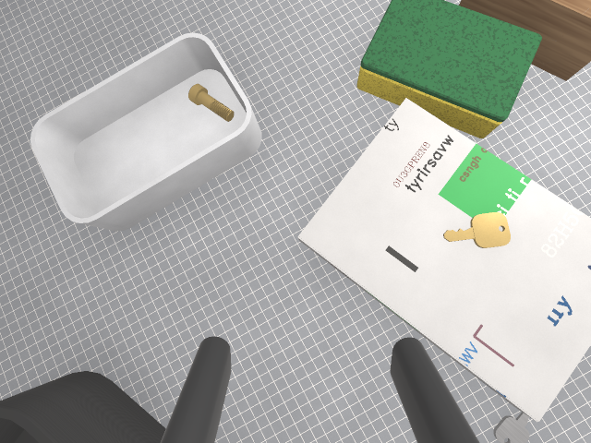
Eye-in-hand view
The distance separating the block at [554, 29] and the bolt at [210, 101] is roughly 26 cm.
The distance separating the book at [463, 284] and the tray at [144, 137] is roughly 27 cm.
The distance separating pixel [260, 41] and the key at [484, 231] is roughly 24 cm.
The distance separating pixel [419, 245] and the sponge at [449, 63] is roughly 13 cm.
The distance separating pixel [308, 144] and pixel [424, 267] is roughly 13 cm.
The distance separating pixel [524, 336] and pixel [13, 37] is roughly 49 cm.
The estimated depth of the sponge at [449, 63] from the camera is 25 cm.
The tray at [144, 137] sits 29 cm from the camera.
